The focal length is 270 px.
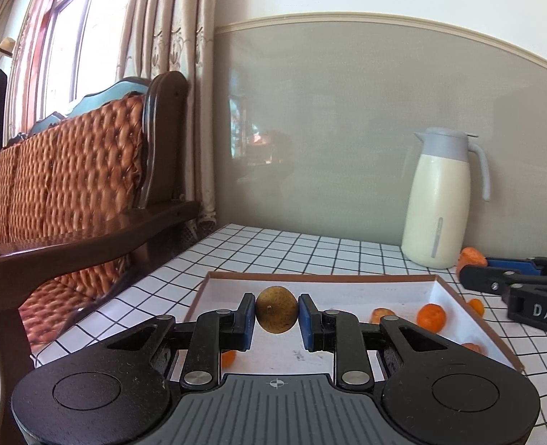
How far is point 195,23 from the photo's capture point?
575 mm

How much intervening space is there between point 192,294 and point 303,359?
19.6 cm

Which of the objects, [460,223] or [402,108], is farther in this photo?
[402,108]

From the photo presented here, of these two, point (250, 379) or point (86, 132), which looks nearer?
point (250, 379)

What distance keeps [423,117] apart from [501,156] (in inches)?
9.10

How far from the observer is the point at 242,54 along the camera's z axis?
24.34 inches

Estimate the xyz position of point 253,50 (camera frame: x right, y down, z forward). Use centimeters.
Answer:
(-5.3, -45.7, 60.7)

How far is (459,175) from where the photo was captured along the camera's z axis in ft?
1.36

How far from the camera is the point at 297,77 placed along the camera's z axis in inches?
23.42

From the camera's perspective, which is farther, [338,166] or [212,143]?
[212,143]

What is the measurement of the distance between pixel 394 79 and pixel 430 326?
53.5 cm

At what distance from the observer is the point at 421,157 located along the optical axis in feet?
1.52

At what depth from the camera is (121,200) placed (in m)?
0.55

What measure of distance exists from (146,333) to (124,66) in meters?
0.88

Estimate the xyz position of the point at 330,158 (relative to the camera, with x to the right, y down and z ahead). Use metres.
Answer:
(0.136, -0.154, 0.623)

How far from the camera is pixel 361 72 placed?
21.38 inches

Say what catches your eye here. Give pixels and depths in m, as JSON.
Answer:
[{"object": "wooden sofa", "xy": [80, 188], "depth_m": 0.606}, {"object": "brown-green round fruit", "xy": [276, 309], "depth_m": 0.128}, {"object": "shallow white box", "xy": [454, 304], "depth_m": 0.287}]

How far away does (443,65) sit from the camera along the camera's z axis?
466mm
